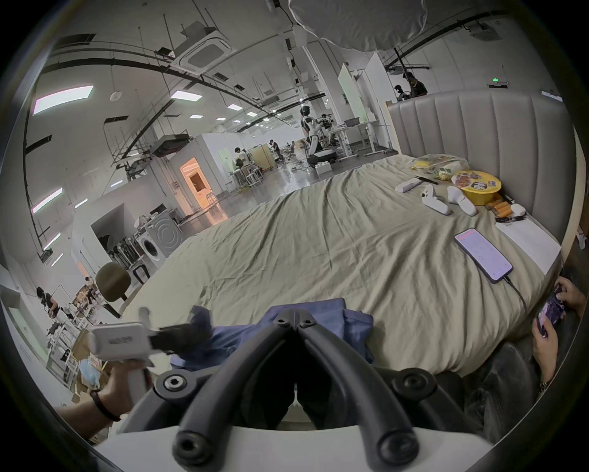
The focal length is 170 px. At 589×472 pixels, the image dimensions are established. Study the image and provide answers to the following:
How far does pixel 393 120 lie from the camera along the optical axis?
32.58 inches

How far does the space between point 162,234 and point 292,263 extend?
9.131 feet

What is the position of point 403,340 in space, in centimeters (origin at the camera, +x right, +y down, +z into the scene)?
(17.4, 16.6, 21.0)

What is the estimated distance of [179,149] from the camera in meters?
5.853

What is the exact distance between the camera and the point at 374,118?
2.813 m

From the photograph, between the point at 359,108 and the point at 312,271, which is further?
the point at 359,108

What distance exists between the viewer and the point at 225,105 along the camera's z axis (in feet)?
18.644

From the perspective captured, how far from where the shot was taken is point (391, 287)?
0.997 feet

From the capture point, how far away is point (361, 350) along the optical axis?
0.687ft

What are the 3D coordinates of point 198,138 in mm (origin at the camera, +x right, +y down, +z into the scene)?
(-3911, -3965, 5681)

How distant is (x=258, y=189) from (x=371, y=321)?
5.063 meters

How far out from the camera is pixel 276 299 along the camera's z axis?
406 millimetres

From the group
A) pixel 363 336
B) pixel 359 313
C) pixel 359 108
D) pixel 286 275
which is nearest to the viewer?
pixel 363 336

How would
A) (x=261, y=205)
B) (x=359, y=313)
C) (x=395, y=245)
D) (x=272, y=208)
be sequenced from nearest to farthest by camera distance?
(x=359, y=313), (x=395, y=245), (x=272, y=208), (x=261, y=205)

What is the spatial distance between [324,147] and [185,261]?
13.428ft

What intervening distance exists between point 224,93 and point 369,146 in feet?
19.182

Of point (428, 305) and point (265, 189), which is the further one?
point (265, 189)

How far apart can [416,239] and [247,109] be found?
804.3 cm

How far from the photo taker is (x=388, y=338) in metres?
0.226

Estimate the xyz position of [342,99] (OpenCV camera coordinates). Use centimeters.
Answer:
(147.5, -424.9, 418.7)

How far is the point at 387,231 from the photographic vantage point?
44.2 centimetres

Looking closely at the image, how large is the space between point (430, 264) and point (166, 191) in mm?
8424

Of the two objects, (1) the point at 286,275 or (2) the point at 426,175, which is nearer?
(1) the point at 286,275
